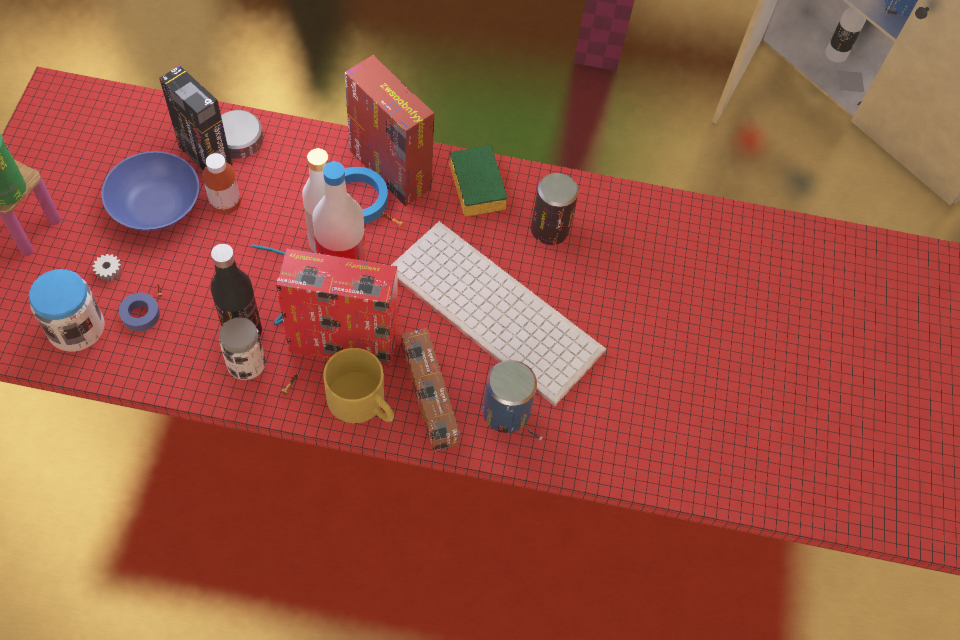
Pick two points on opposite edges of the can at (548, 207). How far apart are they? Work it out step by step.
Actual size ≈ 6.5 cm
Opposite edges: (534, 205), (573, 212)
Size in the image = √((573 - 534)² + (212 - 205)²) = 40 px
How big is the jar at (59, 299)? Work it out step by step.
Actual size ≈ 13.1 cm
Opposite edges: (46, 272), (84, 348)
Size in the image = √((84 - 46)² + (348 - 272)²) = 85 px
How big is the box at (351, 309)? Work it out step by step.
Actual size ≈ 17.3 cm
Opposite edges: (279, 298), (397, 317)
Size in the image = √((397 - 279)² + (317 - 298)²) = 120 px
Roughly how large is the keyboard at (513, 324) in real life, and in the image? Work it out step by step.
Actual size ≈ 35.4 cm
Opposite edges: (414, 245), (580, 377)
Size in the image = √((580 - 414)² + (377 - 245)²) = 212 px
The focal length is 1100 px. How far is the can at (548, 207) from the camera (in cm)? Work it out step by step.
Depth = focal length · actual size / size in the image = 1100 · 6.5 / 40 = 178.8 cm
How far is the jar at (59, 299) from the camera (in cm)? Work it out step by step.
Depth = focal length · actual size / size in the image = 1100 · 13.1 / 85 = 169.5 cm
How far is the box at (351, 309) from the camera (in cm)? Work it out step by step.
Depth = focal length · actual size / size in the image = 1100 · 17.3 / 120 = 158.6 cm
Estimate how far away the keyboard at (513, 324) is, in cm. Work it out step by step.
Depth = focal length · actual size / size in the image = 1100 · 35.4 / 212 = 183.7 cm
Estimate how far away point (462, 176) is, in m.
1.869
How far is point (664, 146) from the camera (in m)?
2.801
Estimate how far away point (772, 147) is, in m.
2.821
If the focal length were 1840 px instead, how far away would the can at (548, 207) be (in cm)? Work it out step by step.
Depth = focal length · actual size / size in the image = 1840 · 6.5 / 40 = 299.0 cm
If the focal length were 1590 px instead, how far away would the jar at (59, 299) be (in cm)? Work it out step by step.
Depth = focal length · actual size / size in the image = 1590 · 13.1 / 85 = 245.0 cm
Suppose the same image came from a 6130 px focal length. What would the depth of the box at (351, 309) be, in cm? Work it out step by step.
Depth = focal length · actual size / size in the image = 6130 · 17.3 / 120 = 883.7 cm
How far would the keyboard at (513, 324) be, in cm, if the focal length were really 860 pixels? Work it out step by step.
Depth = focal length · actual size / size in the image = 860 · 35.4 / 212 = 143.6 cm
